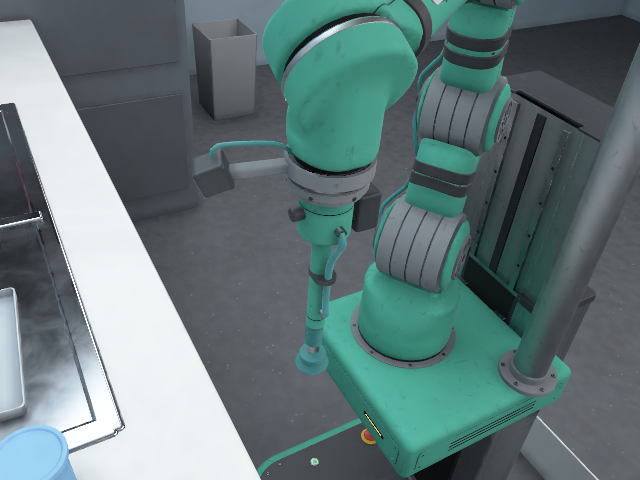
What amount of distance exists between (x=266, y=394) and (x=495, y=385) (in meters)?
1.181

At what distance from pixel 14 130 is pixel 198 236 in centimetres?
124.3

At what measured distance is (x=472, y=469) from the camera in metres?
1.224

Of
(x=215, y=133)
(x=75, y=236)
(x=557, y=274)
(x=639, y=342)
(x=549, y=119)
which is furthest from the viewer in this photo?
(x=215, y=133)

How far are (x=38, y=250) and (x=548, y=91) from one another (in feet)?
2.923

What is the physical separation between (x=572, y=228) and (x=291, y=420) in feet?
4.416

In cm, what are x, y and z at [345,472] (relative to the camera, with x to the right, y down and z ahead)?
(6.3, 57.4, 147.5)

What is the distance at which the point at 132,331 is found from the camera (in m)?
0.931

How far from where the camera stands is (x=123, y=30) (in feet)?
7.042

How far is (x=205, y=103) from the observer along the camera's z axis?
3495 millimetres

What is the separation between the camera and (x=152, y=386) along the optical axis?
0.852 metres

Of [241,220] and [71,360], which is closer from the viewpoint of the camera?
[71,360]

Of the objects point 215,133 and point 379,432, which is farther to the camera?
point 215,133

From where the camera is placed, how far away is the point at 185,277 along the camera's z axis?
93.74 inches

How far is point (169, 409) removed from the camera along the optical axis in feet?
2.701

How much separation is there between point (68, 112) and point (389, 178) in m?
1.873

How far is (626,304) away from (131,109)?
213.0cm

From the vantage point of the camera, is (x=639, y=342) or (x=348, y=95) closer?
(x=348, y=95)

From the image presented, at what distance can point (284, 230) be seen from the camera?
105.09 inches

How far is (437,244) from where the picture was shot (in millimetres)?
809

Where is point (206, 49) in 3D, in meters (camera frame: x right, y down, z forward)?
(-0.611, -1.025, 3.215)

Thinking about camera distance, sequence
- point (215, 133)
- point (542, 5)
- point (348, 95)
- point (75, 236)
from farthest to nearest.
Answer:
point (542, 5), point (215, 133), point (75, 236), point (348, 95)

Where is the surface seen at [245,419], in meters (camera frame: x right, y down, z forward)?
(-0.234, 0.565, 1.880)
